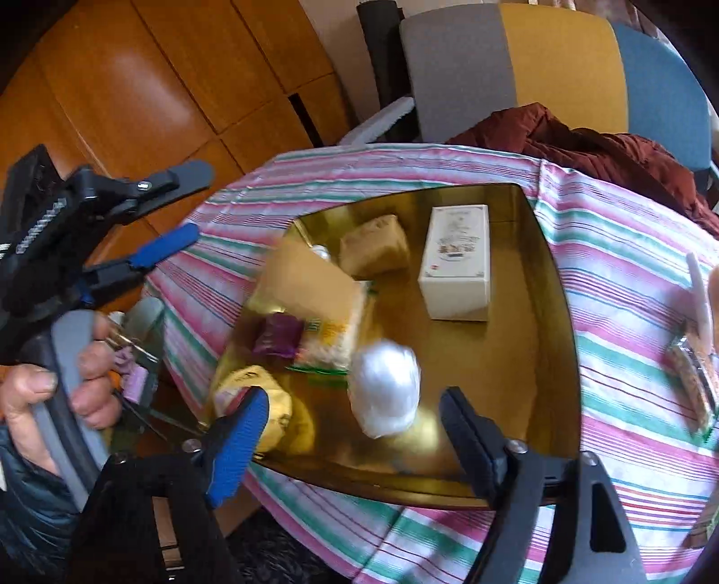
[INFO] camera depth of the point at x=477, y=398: 18.7 centimeters
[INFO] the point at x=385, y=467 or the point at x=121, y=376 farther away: the point at x=121, y=376
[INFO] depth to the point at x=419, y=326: 24.0 centimeters
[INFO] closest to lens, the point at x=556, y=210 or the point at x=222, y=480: the point at x=222, y=480
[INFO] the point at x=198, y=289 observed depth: 44.4 centimeters
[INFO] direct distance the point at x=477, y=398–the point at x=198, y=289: 46.6 centimeters
